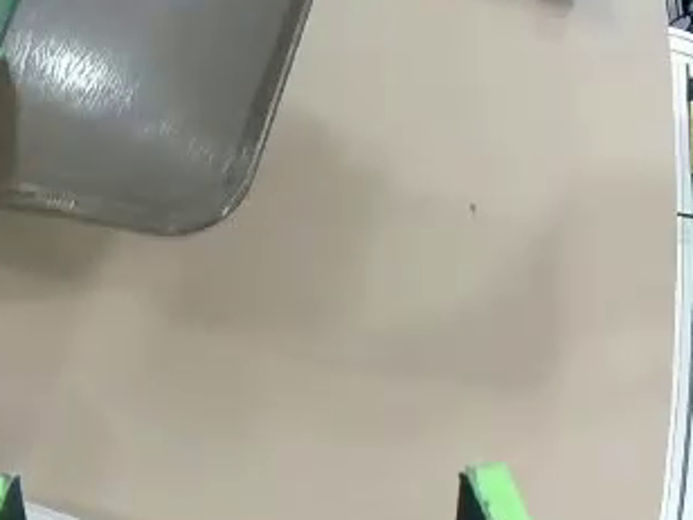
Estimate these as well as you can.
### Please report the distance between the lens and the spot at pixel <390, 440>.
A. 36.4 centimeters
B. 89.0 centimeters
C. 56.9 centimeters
C

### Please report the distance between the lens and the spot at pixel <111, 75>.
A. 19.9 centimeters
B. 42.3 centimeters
B

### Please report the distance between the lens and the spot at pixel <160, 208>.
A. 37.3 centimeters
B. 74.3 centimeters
A

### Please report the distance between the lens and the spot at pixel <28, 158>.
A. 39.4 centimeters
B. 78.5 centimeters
A

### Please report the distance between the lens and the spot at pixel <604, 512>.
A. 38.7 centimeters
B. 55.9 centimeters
B

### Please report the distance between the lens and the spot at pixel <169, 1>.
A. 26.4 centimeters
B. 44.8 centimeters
B

